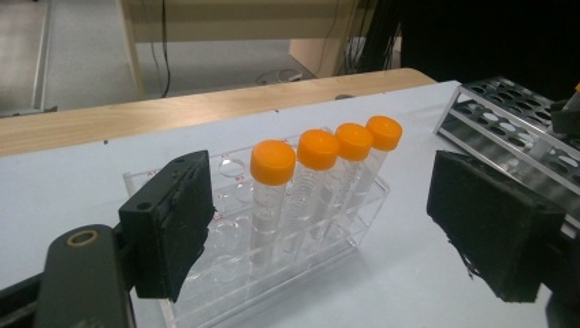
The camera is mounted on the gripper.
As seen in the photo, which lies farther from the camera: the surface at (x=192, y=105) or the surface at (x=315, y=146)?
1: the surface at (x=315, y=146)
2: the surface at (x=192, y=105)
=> 2
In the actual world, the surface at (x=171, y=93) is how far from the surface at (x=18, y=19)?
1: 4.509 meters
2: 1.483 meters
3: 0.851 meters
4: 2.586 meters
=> 2
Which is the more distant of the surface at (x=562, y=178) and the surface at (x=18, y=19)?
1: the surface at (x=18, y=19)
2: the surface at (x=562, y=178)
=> 1
